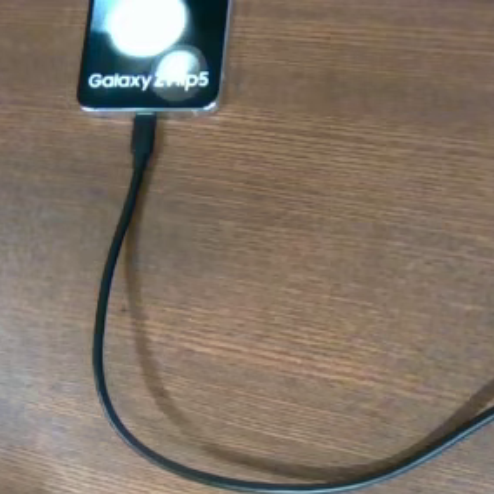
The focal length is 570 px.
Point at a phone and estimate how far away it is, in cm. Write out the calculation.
Position in the image: (155, 42)
Edge pixels: (82, 56), (225, 56)
Size in the image = 225 - 82 = 143 px
Physical size ≈ 7.1 cm
Depth = focal length × physical size / size in the image = 570 × 7.1 / 143 = 28.3 cm
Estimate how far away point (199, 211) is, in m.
0.258
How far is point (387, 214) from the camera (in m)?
0.240
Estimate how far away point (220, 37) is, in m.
0.261
